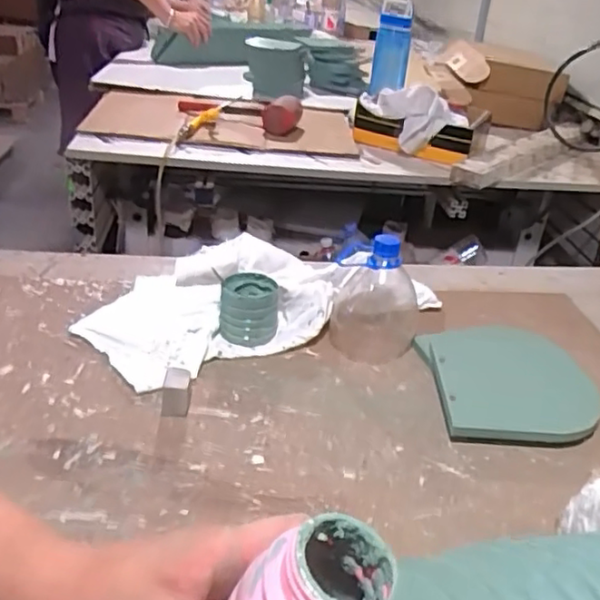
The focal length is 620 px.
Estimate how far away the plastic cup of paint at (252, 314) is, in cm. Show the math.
Endpoints: (249, 272), (249, 347)
True size ≈ 8.7 cm
Size in pixels = 347 − 272 = 75 px
Distance = focal length × true size / size in pixels = 620 × 8.7 / 75 = 71.9 cm
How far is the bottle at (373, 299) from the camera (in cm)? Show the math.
Endpoints: (391, 234), (367, 363)
True size ≈ 15.4 cm
Size in pixels = √((391 − 367)² + (363 − 234)²) = 131 px
Distance = focal length × true size / size in pixels = 620 × 15.4 / 131 = 72.9 cm
